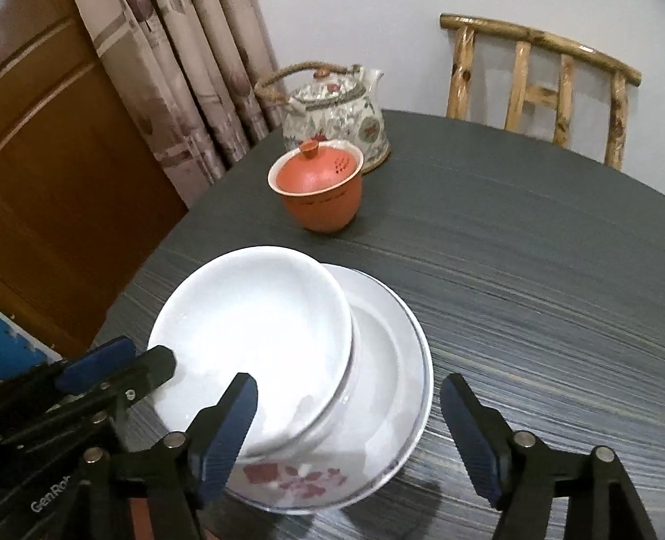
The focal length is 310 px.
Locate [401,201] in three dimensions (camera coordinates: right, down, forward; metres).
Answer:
(0.074, -0.076, 0.324)

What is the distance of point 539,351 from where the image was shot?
19.6 centimetres

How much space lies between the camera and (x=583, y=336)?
0.630ft

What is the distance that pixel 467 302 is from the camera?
0.24 meters

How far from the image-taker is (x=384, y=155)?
0.37 m

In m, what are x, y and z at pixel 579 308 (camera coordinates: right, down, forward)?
(0.219, 0.029, 0.207)

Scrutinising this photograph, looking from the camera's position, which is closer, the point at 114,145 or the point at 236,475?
the point at 236,475

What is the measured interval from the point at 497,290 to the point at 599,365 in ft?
0.39

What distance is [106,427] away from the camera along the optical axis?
74mm

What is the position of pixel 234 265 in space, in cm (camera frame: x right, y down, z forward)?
(-5.7, -0.3, 17.2)

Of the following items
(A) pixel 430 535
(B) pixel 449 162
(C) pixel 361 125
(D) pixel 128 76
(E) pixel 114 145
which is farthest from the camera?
(E) pixel 114 145

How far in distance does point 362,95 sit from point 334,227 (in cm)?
16.7

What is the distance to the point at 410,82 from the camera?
60.8 cm

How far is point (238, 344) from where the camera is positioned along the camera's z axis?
6.53 inches

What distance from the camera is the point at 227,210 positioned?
1.232ft

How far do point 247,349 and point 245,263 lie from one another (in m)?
0.05

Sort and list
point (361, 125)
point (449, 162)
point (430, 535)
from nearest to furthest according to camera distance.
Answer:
point (430, 535), point (361, 125), point (449, 162)

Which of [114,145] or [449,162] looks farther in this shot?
[114,145]

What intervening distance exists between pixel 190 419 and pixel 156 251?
1.001 feet

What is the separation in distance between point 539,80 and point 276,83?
0.69 meters

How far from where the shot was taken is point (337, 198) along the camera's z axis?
262mm

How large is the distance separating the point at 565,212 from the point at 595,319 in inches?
5.53

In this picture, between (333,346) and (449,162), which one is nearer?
(333,346)
